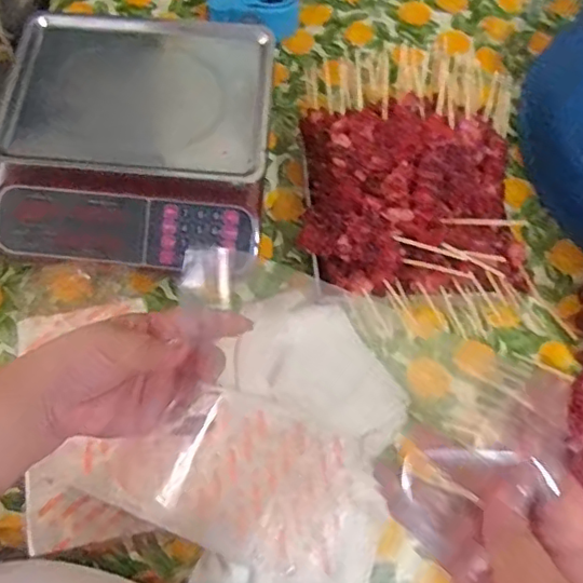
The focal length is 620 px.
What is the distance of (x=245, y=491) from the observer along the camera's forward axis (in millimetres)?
636

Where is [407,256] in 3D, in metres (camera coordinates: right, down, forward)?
(0.121, -0.041, 0.688)

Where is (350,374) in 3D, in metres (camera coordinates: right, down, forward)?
(0.062, 0.090, 0.724)

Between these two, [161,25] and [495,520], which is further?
[161,25]

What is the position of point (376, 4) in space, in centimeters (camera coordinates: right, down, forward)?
(12.6, -44.0, 93.0)

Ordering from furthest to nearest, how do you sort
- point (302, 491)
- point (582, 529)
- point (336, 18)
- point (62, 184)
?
point (336, 18)
point (62, 184)
point (302, 491)
point (582, 529)

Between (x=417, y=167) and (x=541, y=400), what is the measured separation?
277mm

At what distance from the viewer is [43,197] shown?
2.287ft

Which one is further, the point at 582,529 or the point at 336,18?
the point at 336,18

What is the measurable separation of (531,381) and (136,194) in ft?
1.593

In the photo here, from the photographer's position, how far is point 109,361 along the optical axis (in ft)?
1.319

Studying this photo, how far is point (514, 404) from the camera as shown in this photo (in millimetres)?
709

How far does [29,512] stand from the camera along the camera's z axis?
631mm

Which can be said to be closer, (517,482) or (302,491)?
(517,482)

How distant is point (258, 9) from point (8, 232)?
1.542ft

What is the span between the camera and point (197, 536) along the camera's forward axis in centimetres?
63.7

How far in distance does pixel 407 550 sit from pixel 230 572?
17.7 centimetres

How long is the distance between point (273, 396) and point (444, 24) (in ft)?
2.059

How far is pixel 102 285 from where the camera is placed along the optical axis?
72.4 cm

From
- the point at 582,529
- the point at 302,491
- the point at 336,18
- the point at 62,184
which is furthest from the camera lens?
the point at 336,18

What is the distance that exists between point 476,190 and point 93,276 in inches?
17.80

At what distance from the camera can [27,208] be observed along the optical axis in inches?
27.48

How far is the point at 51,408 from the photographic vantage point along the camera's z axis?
391mm
